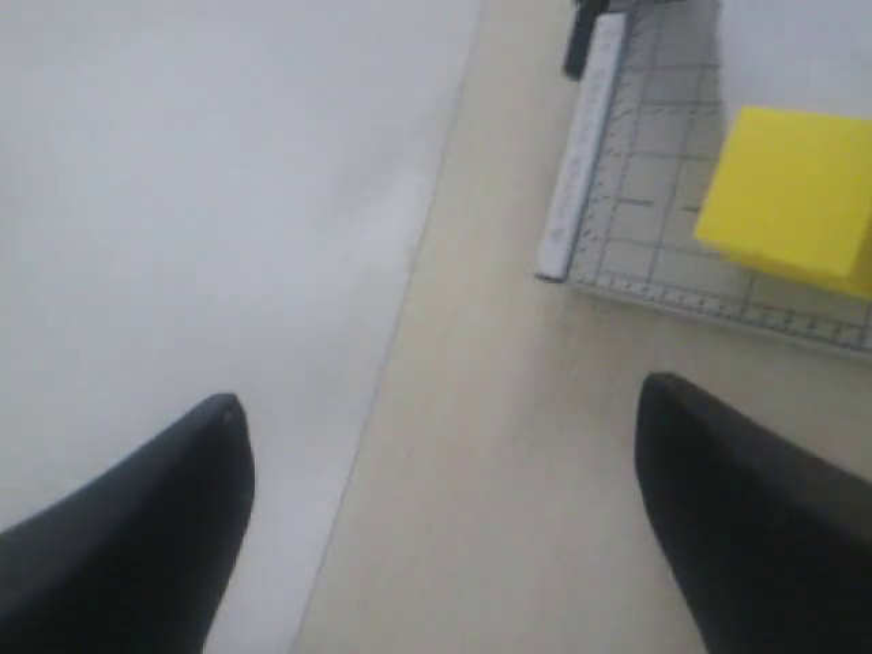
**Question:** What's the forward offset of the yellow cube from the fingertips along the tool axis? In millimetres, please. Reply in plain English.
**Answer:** I'd say 152mm.

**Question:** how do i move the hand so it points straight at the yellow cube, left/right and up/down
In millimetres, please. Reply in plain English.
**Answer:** 145mm right and 13mm up in the gripper's own frame.

